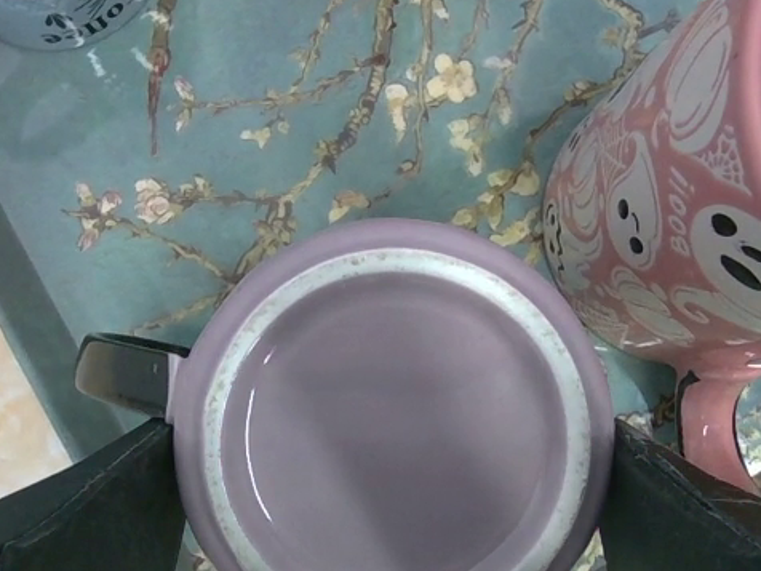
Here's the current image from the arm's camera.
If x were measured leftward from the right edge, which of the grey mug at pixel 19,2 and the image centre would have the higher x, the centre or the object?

The object

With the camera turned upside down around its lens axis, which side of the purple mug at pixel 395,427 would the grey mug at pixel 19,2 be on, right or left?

Right

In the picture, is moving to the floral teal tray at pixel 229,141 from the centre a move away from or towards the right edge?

Away from

